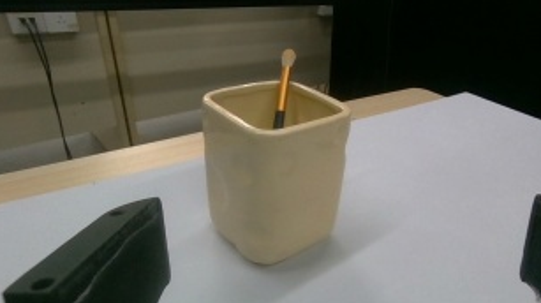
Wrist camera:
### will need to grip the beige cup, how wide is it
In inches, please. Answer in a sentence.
The breadth of the beige cup is about 3.8 inches.

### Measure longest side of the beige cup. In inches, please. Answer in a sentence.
Taking its longest dimension, the beige cup measures about 5.4 inches.

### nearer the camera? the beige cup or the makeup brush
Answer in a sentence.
For the beige cup versus the makeup brush, closer to the camera is the beige cup.

